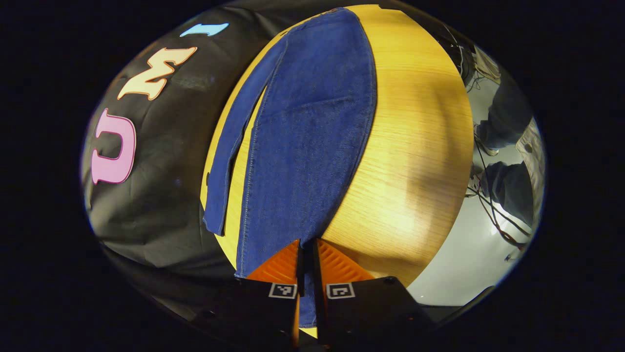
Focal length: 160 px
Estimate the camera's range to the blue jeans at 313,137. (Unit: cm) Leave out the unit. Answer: 14.6
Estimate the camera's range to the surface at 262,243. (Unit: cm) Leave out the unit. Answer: 17.7
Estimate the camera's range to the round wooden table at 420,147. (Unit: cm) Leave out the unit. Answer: 8.4
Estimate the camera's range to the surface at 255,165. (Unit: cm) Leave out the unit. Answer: 20.7
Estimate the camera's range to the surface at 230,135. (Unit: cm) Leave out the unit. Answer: 34.0
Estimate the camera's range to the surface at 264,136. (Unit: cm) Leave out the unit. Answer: 20.4
